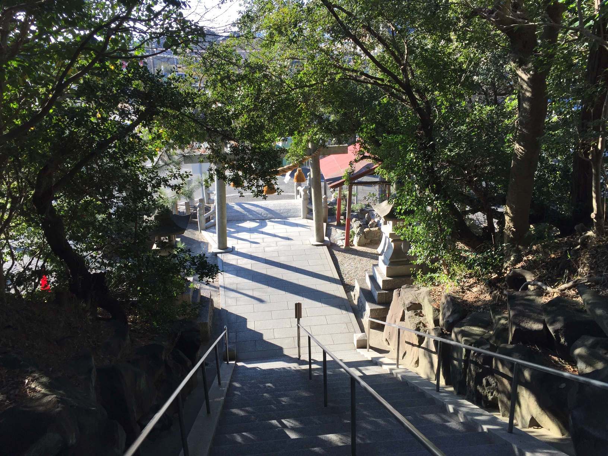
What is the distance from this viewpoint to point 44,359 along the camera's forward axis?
3.72 m

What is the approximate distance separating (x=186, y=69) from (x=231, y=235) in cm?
839

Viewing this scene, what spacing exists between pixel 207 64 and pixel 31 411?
506 centimetres

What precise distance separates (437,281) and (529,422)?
3.78 m

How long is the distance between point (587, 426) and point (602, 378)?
38 centimetres

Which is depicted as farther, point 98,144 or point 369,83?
point 369,83

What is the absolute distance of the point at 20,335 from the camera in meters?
3.96

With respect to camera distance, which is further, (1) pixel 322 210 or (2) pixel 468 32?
(1) pixel 322 210

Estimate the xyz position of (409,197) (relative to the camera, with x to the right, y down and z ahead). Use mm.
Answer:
(1651, -475, 6891)

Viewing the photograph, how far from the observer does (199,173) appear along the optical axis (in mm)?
27016

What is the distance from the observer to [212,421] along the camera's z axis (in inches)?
151

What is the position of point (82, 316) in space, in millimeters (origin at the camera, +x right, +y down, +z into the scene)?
(-2425, 971, 4816)

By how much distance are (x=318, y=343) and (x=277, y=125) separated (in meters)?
4.18

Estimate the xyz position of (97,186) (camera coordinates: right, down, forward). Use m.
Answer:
(-2.34, -0.47, 4.98)

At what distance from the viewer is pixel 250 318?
9.98 metres

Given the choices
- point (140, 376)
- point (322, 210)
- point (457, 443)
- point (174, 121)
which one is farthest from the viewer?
point (322, 210)

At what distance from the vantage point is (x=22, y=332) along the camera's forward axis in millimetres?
4027

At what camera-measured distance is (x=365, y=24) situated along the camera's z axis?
6797 millimetres

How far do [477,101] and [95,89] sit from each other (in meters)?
7.84

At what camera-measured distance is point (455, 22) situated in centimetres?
611

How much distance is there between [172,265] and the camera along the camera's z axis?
5.48m

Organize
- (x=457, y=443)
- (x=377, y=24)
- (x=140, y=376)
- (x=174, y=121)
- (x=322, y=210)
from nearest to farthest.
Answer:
1. (x=457, y=443)
2. (x=140, y=376)
3. (x=174, y=121)
4. (x=377, y=24)
5. (x=322, y=210)

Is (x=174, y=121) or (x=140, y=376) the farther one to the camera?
(x=174, y=121)
